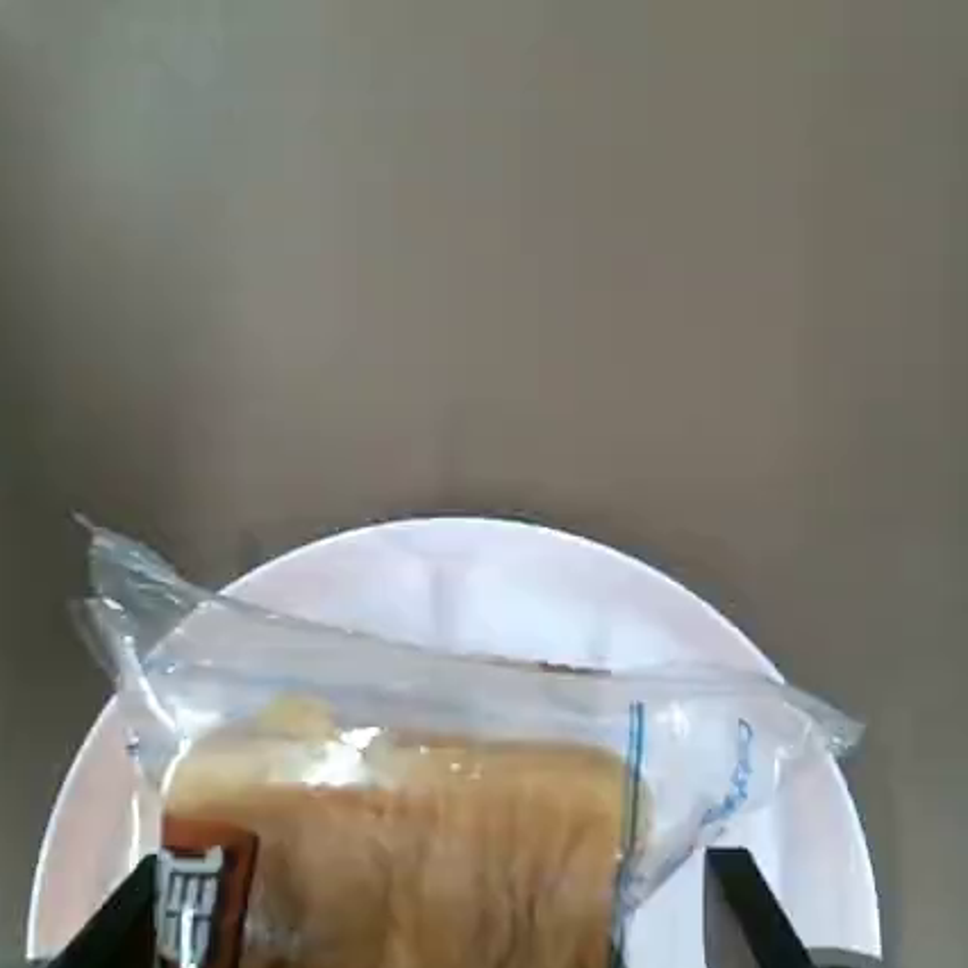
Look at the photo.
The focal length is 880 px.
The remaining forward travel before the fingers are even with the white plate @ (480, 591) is 5.9 centimeters.
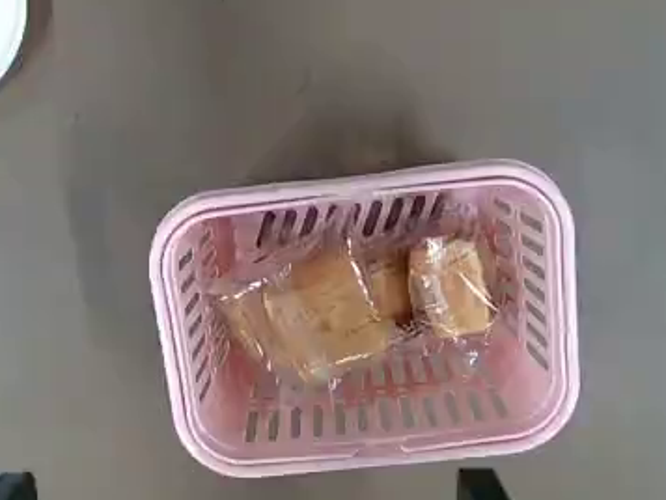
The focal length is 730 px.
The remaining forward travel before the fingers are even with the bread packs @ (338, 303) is 34.1 centimeters.
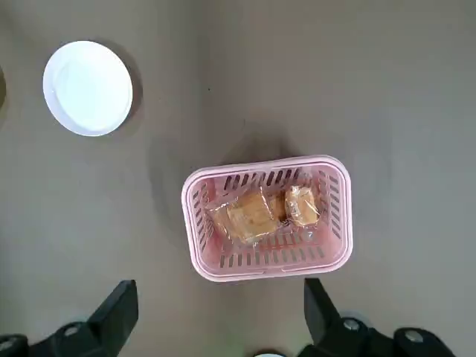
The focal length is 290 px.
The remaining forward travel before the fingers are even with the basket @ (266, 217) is 33.8 centimeters.
